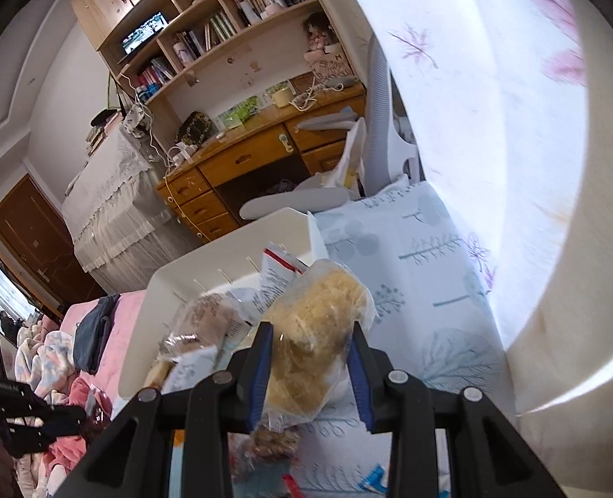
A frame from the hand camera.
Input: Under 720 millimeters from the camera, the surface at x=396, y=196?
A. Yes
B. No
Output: A
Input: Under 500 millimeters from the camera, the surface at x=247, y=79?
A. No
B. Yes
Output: A
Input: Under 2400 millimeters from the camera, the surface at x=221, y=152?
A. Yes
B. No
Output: A
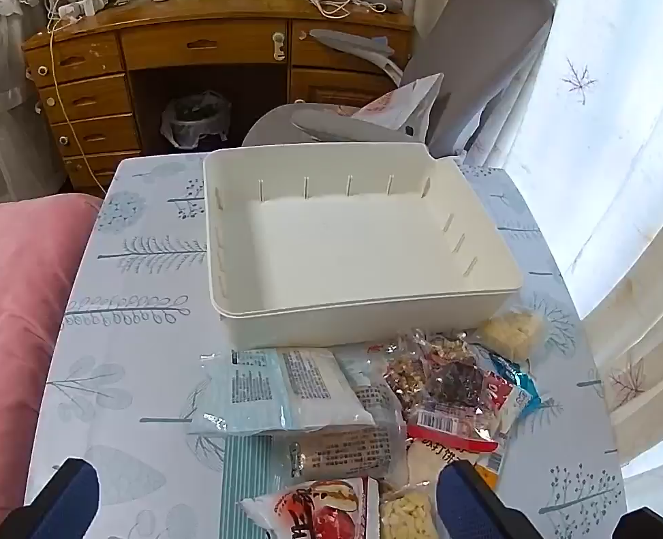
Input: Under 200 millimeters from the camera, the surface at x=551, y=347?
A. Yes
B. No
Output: B
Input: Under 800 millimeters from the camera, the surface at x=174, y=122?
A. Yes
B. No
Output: B
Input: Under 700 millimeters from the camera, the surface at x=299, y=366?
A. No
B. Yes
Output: B
